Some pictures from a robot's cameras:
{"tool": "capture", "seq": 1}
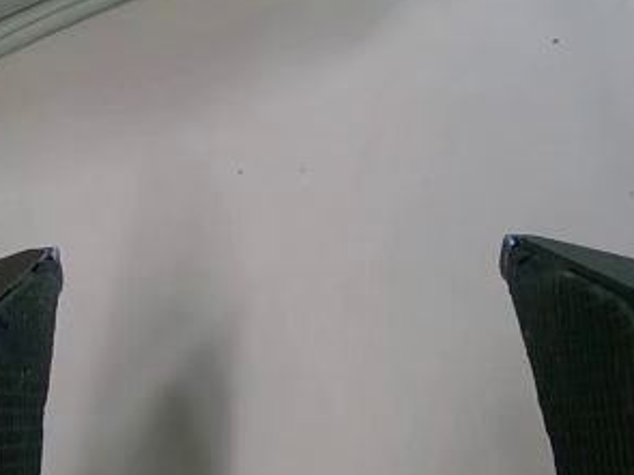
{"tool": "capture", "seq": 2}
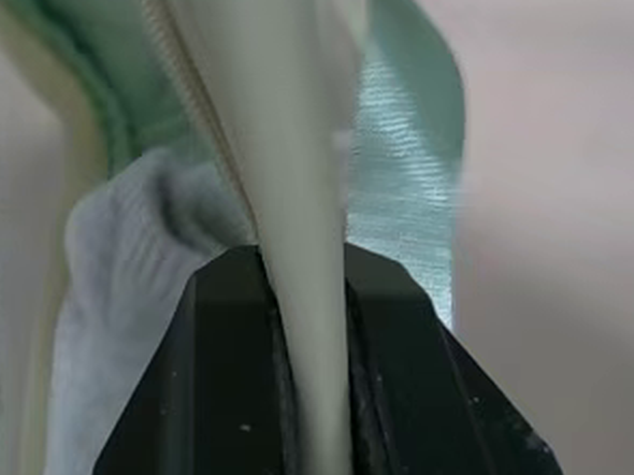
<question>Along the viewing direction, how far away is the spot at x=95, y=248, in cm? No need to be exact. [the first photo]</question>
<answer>about 16 cm</answer>
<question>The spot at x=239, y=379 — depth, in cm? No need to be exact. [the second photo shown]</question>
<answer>about 6 cm</answer>
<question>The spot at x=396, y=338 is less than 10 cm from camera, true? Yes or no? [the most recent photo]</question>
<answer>yes</answer>
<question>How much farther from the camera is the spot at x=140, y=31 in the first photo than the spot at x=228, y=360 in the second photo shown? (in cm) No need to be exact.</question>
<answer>15 cm</answer>
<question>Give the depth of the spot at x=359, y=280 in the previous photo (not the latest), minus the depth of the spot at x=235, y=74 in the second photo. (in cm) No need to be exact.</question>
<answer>11 cm</answer>
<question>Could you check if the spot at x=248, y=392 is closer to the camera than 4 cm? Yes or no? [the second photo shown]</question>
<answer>no</answer>
